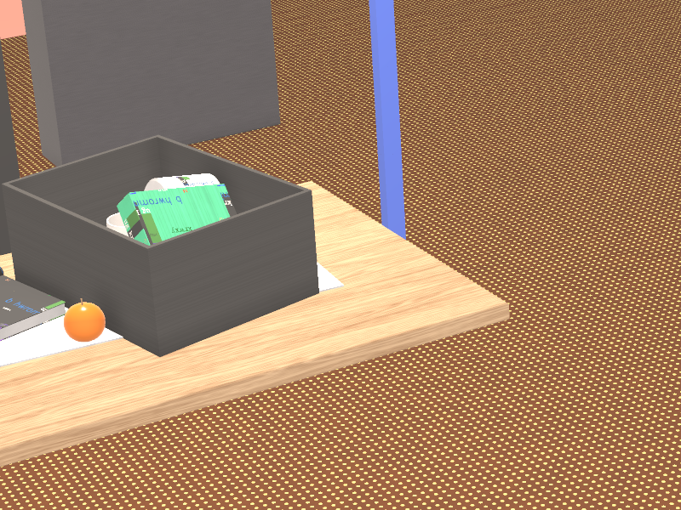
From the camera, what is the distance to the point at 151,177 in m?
2.961

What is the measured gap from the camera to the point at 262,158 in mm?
5732

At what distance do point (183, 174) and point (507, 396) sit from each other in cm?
142.7

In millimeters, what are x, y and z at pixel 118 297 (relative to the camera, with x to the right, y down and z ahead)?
(-324, 62, 2602)

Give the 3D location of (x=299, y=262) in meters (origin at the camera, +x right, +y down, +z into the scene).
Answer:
(-0.062, 0.011, 2.692)

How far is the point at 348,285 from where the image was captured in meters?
2.758

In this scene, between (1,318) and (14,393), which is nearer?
(14,393)

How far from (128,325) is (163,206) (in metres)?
0.187

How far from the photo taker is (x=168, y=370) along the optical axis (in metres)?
2.521

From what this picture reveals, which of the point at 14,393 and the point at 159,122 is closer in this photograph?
the point at 14,393

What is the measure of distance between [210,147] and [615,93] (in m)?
1.412

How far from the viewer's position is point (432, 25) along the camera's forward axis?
23.161 ft

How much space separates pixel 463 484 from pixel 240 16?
8.229 feet

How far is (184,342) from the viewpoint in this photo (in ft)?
8.478

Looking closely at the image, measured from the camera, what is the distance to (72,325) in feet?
8.498

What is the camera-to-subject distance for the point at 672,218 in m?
5.042
